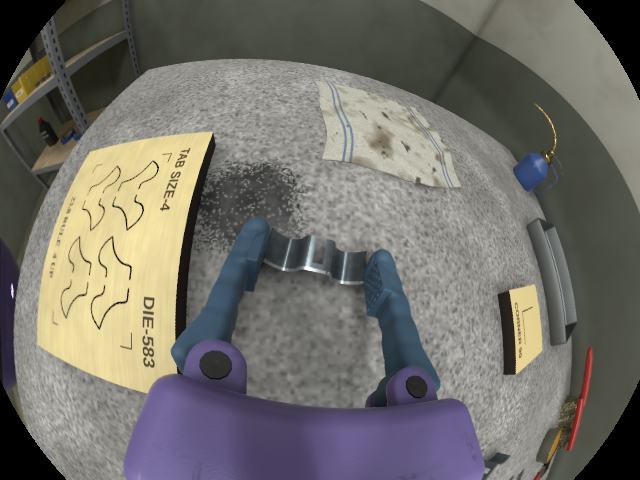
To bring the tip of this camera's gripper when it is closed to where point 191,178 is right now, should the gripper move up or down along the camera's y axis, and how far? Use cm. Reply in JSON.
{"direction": "up", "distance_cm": 5.6}

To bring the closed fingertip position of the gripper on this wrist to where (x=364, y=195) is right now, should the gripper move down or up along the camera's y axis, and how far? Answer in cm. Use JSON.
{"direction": "up", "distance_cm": 5.0}

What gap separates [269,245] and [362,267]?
6.4cm

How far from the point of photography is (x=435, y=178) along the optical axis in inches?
8.90

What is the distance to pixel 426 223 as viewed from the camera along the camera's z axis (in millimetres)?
192

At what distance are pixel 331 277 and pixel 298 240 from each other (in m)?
0.034

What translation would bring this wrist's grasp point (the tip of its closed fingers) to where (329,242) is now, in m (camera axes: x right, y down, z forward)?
(0.007, -0.007, 0.002)

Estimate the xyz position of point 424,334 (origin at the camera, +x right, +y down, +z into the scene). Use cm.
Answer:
(8.5, 7.6, 14.4)

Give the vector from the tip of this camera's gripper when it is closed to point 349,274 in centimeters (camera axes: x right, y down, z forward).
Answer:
(2.1, 1.5, 0.8)

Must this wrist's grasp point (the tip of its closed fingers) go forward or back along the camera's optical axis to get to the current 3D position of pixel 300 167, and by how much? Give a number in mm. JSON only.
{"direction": "forward", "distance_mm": 49}

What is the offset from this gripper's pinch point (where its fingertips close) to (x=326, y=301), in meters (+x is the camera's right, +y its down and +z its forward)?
(0.005, 0.033, 0.005)

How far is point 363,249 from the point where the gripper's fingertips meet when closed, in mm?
45

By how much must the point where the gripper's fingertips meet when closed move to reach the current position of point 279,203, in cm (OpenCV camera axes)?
(-3.1, -3.8, 2.7)

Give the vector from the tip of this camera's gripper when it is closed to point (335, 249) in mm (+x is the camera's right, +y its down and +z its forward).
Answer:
(11, -3, 6)

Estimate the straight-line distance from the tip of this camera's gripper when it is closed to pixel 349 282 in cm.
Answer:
2.9

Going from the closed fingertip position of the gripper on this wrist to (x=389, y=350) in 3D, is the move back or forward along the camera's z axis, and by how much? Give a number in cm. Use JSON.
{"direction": "back", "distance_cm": 5.4}

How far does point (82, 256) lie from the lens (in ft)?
0.289

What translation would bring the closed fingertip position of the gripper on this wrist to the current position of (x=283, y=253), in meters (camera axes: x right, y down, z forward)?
(-0.024, 0.000, 0.005)

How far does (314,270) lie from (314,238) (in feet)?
0.071

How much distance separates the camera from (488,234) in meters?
0.216
